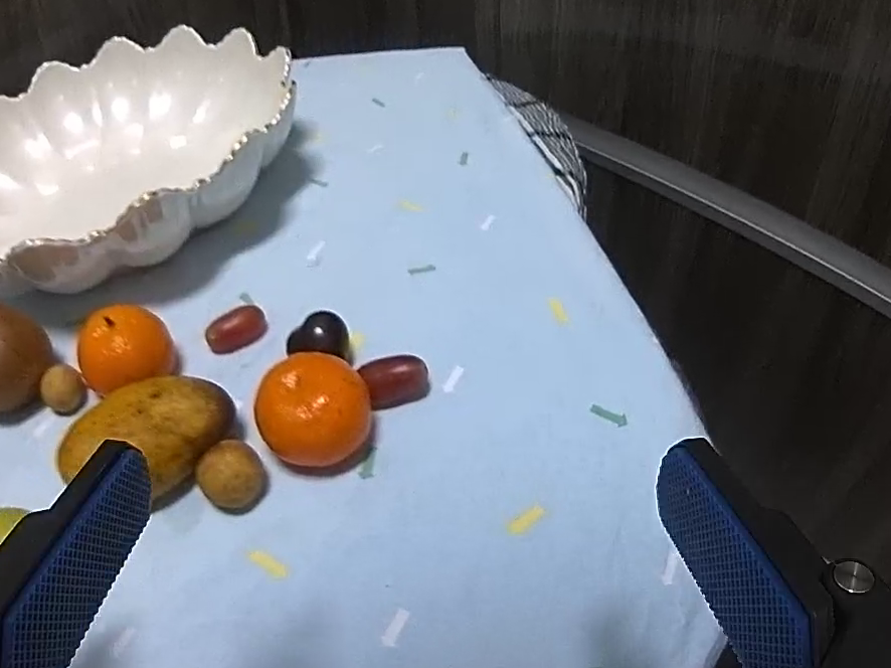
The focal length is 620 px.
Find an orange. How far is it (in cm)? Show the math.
Pixel: (313, 403)
Edge pixels: (254, 409), (370, 409)
Size in pixels = 370 − 254 = 116 px
Actual size ≈ 4.3 cm
Depth = focal length × actual size ÷ size in pixels = 620 × 4.3 ÷ 116 = 23.0 cm
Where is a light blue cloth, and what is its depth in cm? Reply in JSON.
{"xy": [486, 640], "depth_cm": 17.2}
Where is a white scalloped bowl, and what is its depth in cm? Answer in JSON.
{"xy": [72, 181], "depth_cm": 41.8}
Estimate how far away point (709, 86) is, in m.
0.41
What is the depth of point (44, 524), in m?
0.08
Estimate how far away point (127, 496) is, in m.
0.10
